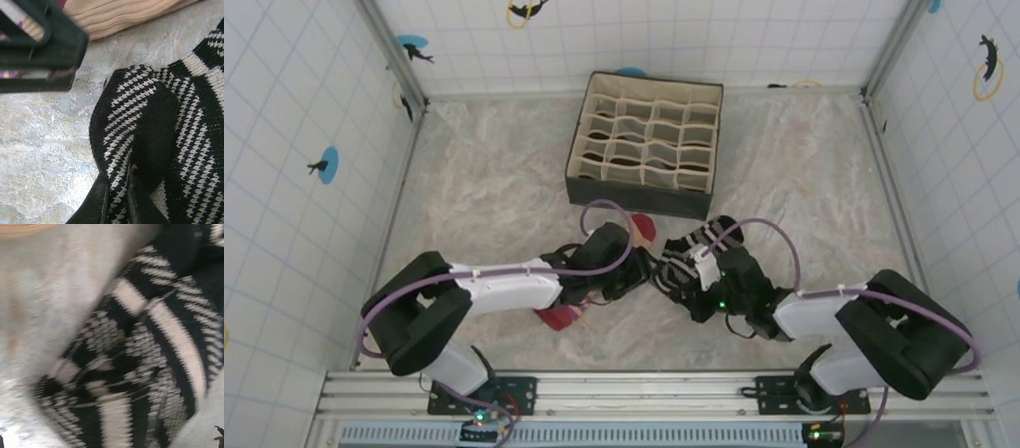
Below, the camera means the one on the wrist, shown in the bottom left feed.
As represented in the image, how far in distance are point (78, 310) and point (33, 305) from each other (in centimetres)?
2.0

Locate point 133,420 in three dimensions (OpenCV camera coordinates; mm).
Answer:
(8, 31, 116)

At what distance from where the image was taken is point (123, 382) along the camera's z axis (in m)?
0.119

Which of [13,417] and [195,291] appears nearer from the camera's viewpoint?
[13,417]

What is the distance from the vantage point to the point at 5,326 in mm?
111

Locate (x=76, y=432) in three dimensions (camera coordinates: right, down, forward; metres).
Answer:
(-0.013, 0.035, 0.118)

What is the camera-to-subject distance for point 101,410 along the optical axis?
11.3 cm

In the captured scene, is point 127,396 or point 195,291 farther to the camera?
point 195,291

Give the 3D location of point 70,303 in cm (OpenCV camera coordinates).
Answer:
(-1.6, -1.3, 12.8)

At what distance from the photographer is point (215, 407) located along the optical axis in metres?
0.222

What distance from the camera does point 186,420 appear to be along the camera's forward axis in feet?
0.604

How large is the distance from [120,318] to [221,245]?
7.5 centimetres

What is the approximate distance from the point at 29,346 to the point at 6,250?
0.035m

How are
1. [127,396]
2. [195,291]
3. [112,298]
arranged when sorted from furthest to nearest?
1. [195,291]
2. [112,298]
3. [127,396]

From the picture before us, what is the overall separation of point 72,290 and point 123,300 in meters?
0.025

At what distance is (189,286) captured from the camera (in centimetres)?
15.7

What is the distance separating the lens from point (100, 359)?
13.5 centimetres

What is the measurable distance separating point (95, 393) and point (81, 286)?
43 millimetres

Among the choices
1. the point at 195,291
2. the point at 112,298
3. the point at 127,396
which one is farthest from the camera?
the point at 195,291

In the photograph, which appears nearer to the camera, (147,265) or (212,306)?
(147,265)

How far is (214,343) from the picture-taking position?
0.180 m

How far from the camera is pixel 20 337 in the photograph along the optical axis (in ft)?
0.380
